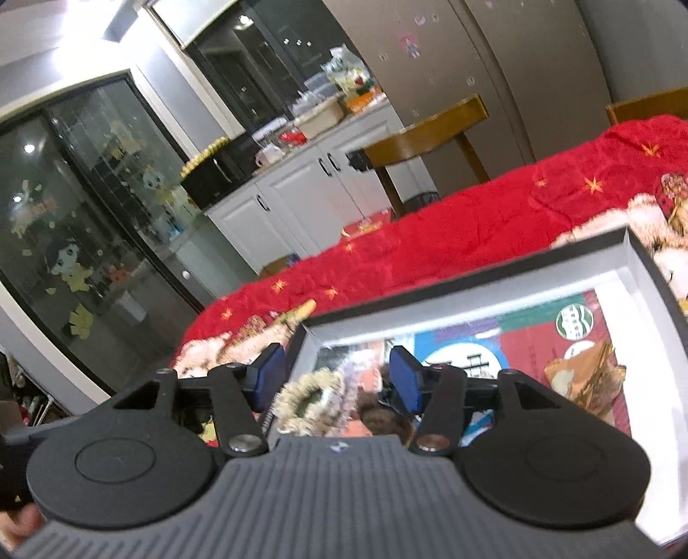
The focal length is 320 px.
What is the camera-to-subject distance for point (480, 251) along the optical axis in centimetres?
31.0

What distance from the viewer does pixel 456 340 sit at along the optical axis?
0.240 meters

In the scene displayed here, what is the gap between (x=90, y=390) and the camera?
1.021 m

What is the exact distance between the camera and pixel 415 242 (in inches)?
15.18

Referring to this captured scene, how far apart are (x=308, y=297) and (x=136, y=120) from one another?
2.233m

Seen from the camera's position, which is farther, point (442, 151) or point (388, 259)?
point (442, 151)

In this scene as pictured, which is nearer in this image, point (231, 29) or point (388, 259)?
point (388, 259)

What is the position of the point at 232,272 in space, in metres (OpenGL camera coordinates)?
(-0.797, 0.005, -2.290)

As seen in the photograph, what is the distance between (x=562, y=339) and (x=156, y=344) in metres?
1.830

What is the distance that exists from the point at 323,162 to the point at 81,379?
1.608 meters

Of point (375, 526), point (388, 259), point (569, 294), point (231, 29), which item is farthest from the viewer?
point (231, 29)

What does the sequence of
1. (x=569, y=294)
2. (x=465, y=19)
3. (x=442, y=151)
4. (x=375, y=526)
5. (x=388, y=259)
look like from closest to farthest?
1. (x=375, y=526)
2. (x=569, y=294)
3. (x=388, y=259)
4. (x=465, y=19)
5. (x=442, y=151)

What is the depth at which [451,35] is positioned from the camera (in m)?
0.857

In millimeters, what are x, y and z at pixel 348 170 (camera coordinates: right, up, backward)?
(45, 544, -1637)

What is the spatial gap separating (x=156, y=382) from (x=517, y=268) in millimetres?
242

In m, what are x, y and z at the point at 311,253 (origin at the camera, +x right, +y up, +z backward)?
(-0.186, 0.128, -2.037)

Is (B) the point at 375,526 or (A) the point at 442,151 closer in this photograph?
(B) the point at 375,526

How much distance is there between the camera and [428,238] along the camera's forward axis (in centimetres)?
37.8

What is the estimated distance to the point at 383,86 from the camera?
1.034 meters

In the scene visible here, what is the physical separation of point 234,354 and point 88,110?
6.938 feet

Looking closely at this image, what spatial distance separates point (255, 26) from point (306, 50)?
1.370 feet

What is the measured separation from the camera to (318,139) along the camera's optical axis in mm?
1568

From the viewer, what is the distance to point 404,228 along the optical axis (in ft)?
1.384
